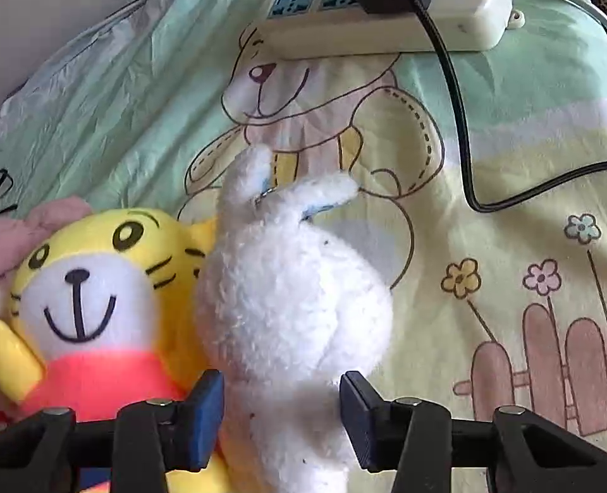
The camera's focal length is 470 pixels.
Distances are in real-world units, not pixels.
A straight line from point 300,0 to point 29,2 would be 45.0 cm long.
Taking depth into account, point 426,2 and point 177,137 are 20.6 cm apart.
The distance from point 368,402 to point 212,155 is 24.8 cm.
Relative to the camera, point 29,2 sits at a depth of 49.5 cm.
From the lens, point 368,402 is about 10.5 cm away.
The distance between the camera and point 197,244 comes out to 24.4 cm.
